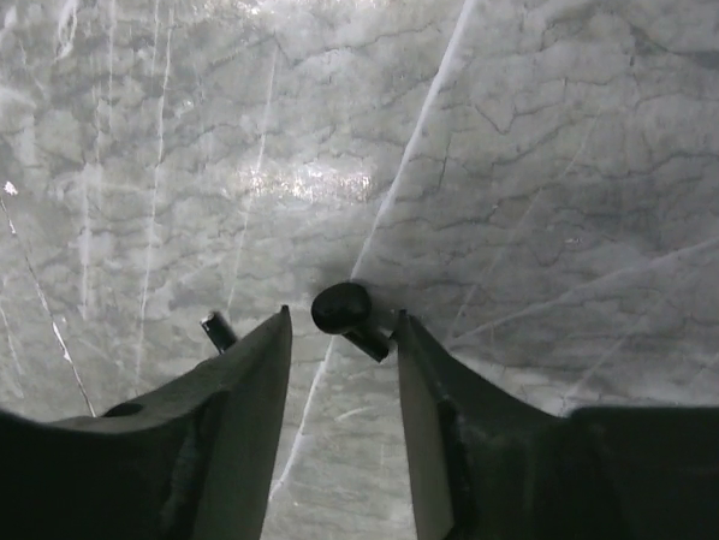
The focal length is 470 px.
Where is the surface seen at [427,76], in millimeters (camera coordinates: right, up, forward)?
(16, 47, 114)

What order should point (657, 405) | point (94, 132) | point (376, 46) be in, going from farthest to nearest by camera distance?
point (94, 132) > point (657, 405) > point (376, 46)

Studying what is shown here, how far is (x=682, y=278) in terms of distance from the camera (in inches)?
4.59

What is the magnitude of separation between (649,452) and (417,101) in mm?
102

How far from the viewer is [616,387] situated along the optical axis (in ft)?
0.449

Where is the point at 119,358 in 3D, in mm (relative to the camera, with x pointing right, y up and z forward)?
(-107, -40, 211)

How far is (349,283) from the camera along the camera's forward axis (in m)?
0.150

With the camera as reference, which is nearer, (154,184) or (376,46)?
(376,46)

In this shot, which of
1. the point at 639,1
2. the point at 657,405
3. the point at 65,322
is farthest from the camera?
the point at 65,322

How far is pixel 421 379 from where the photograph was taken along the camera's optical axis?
0.332ft

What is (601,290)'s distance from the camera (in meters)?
0.125

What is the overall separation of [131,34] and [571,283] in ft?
0.466

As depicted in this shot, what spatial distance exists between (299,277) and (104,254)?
8.4 cm

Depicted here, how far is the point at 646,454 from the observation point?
3.1cm

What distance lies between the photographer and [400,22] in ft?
0.361

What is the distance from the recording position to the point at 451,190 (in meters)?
0.125

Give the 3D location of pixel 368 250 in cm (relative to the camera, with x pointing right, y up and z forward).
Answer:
(0.3, 0.6, 14.2)

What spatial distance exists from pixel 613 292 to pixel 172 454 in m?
0.112

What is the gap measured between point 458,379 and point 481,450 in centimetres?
3.9

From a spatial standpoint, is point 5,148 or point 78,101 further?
point 5,148

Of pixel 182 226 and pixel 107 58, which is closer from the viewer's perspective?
pixel 107 58

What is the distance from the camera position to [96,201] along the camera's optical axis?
6.69 inches

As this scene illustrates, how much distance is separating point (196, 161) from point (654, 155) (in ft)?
0.411
